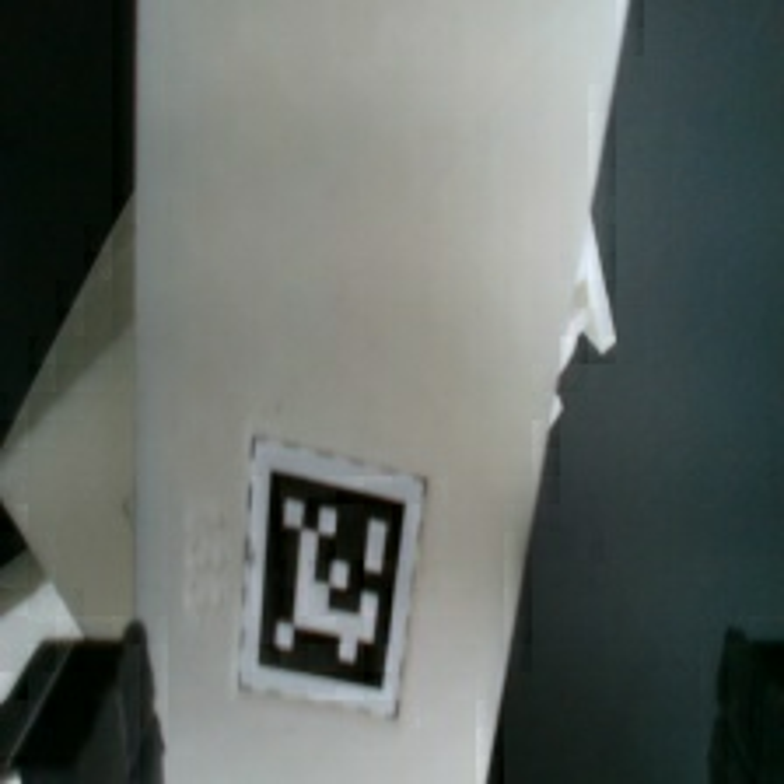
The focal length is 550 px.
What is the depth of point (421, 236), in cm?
7.8
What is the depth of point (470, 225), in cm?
8.0
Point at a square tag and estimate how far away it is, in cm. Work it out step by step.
Location: (330, 558)
Endpoints: (245, 568), (412, 589)
Size in the image = √((412 − 245)² + (589 − 568)²) = 168 px
Physical size ≈ 2.7 cm
Distance from the camera = focal length × physical size ÷ size in the image = 550 × 2.7 ÷ 168 = 8.8 cm
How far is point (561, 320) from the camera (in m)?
0.086
